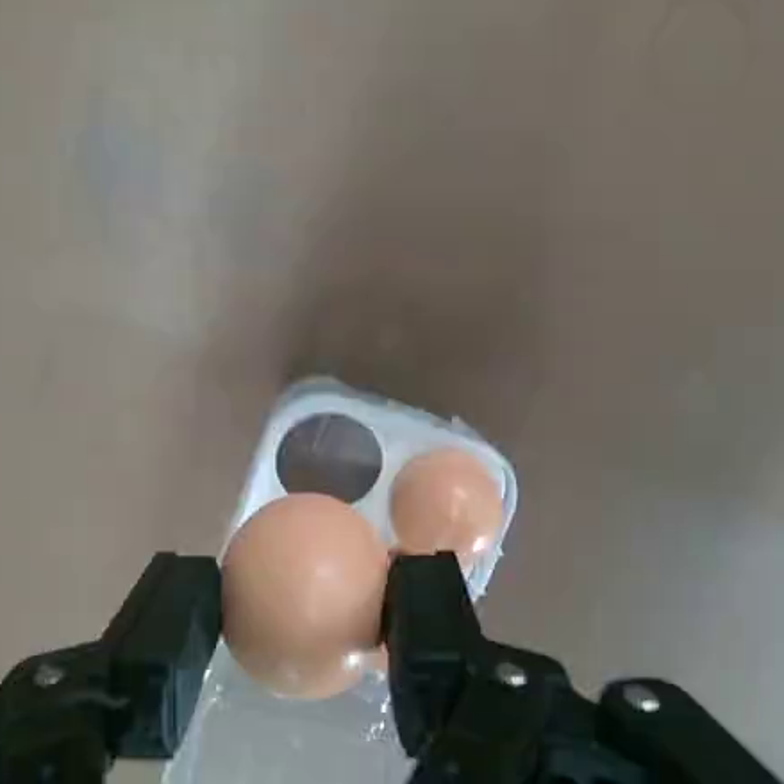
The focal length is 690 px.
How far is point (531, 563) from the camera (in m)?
0.313
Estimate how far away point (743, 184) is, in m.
0.281
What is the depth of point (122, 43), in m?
0.249
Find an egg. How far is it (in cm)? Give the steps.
Position in the image: (306, 559)
Edges: (304, 493), (304, 697)
Size in the image = 697 - 493 = 204 px
Physical size ≈ 3.8 cm
Depth = focal length · physical size / size in the image = 690 · 3.8 / 204 = 12.9 cm
